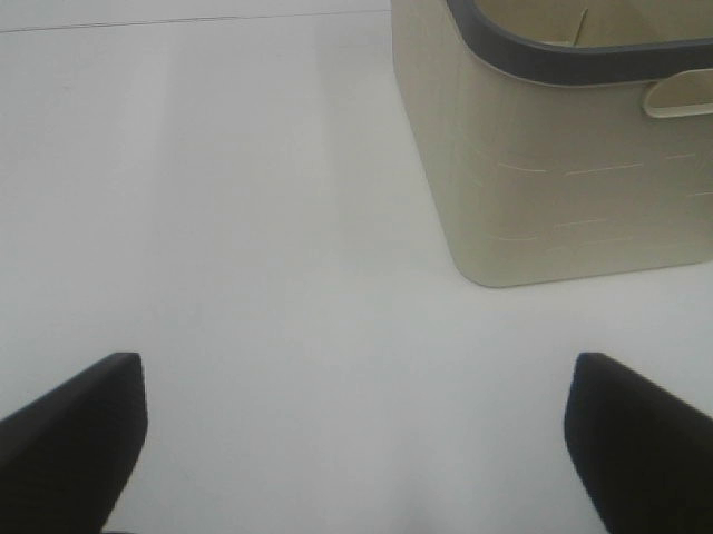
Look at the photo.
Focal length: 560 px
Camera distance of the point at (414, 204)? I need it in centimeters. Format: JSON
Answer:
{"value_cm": 47.9}
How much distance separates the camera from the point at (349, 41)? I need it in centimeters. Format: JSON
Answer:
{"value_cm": 64.2}
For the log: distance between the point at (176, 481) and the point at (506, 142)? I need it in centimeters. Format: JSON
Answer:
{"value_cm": 27.8}
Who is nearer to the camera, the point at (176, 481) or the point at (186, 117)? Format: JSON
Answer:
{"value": "point at (176, 481)"}
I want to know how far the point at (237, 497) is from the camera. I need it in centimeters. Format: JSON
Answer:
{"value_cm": 33.3}
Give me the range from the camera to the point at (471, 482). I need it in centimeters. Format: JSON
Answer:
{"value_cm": 33.5}
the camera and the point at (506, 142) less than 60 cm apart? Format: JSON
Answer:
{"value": true}
